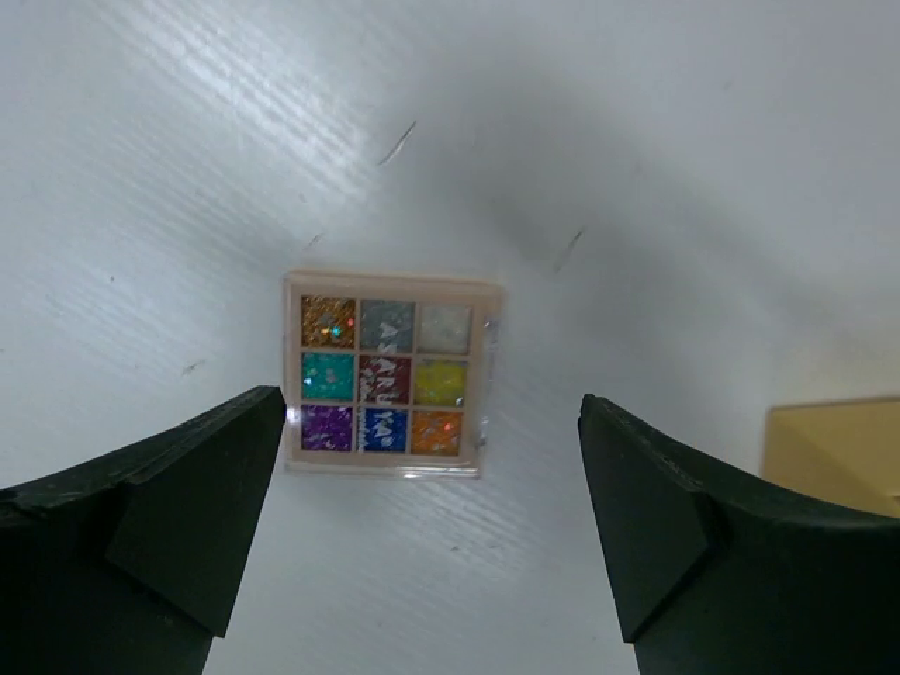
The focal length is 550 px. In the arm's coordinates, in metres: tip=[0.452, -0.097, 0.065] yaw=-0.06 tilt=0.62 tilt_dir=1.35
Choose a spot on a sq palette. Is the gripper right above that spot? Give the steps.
Sq palette: pixel (390, 374)
Going straight down, the gripper lands at: (417, 355)
Error right in the image: about -0.010 m
Error up in the image: about -0.007 m
Image right, in the arm's axes = (cos(yaw), sin(yaw)) = (cos(-0.06), sin(-0.06)) = (0.998, -0.060)
Image up, in the arm's axes = (-sin(yaw), cos(yaw)) = (0.060, 0.998)
Move = error right * image right + error up * image up = -0.010 * (0.998, -0.060) + (-0.007) * (0.060, 0.998) = (-0.010, -0.006) m
Target = tip + move = (0.452, -0.097) + (-0.010, -0.006) = (0.442, -0.103) m
Distance to move = sqrt((-0.010)^2 + (-0.006)^2) = 0.012 m
Lined up (within 0.02 m)? 0.012 < 0.02, so yes
